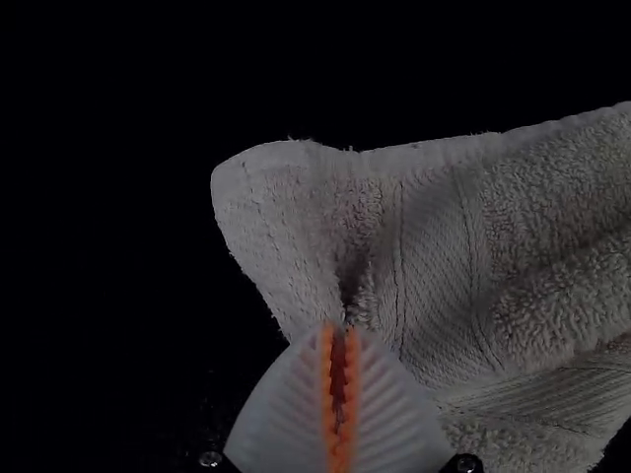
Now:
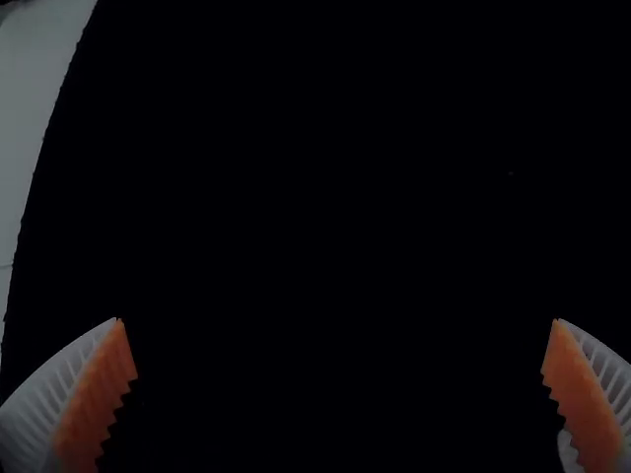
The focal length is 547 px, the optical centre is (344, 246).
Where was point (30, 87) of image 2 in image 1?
out of view
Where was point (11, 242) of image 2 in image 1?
out of view
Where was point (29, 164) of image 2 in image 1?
out of view
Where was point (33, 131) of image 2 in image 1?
out of view
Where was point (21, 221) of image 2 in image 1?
out of view
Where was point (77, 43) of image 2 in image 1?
out of view
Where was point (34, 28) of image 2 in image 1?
out of view
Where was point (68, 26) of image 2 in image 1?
out of view
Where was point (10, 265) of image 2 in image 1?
out of view
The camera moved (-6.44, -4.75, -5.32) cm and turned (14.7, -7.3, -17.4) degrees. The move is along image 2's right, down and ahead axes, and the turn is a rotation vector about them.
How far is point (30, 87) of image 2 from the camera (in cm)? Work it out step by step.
In image 1: out of view, so can't triangulate
Depth ≈ 41.7 cm
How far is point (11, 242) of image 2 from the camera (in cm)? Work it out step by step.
In image 1: out of view, so can't triangulate
Depth ≈ 32.6 cm
